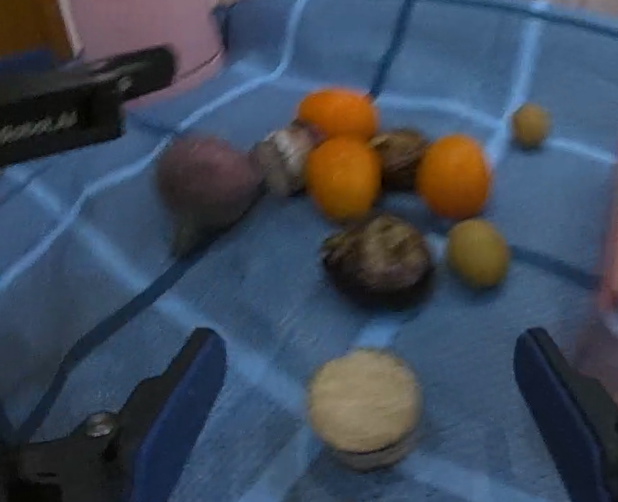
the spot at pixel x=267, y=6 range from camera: 38.4 cm
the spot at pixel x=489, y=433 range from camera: 12.8 cm
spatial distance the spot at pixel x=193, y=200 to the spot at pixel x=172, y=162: 2.1 cm
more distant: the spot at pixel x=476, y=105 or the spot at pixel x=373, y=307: the spot at pixel x=476, y=105
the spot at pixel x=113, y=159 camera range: 30.0 cm
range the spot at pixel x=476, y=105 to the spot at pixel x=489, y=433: 22.1 cm
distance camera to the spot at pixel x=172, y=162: 19.7 cm
